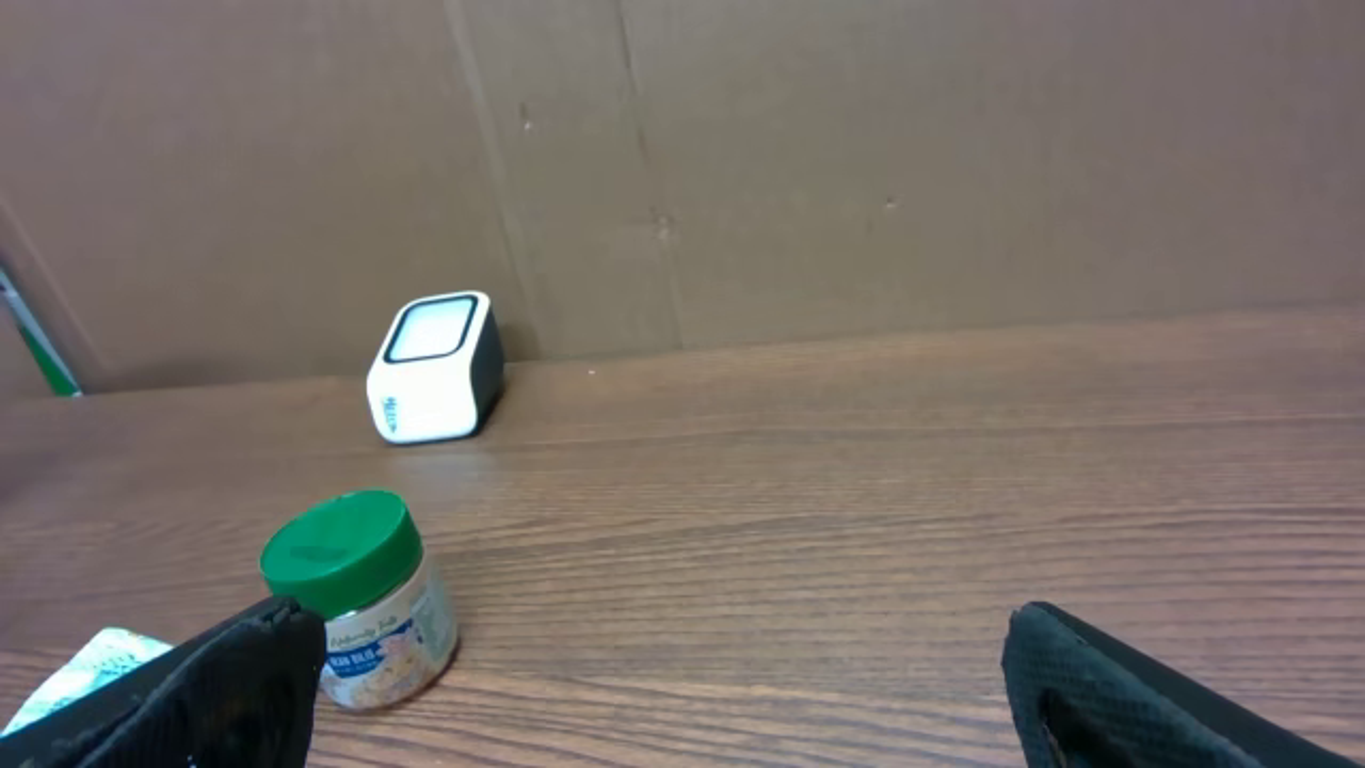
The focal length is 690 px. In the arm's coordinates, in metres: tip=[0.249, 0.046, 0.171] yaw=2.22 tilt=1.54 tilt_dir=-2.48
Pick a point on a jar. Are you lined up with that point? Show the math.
Jar: at (344, 557)
Spot straight below the gripper: below the image
Gap right in the image ~ -0.165 m
Gap up in the image ~ 0.163 m
Image right, in the arm's axes = (cos(yaw), sin(yaw)) = (cos(2.22), sin(2.22)) = (-0.605, 0.797)
Image up, in the arm's axes = (-sin(yaw), cos(yaw)) = (-0.797, -0.605)
Move = gap right * image right + gap up * image up = -0.165 * (-0.605, 0.797) + 0.163 * (-0.797, -0.605) = (-0.030, -0.230) m
Target = tip + move = (0.249, 0.046) + (-0.030, -0.230) = (0.219, -0.184) m
Distance to move = sqrt((-0.030)**2 + (-0.230)**2) = 0.232 m
Lined up (within 0.02 m)? 0.232 >= 0.02, so no
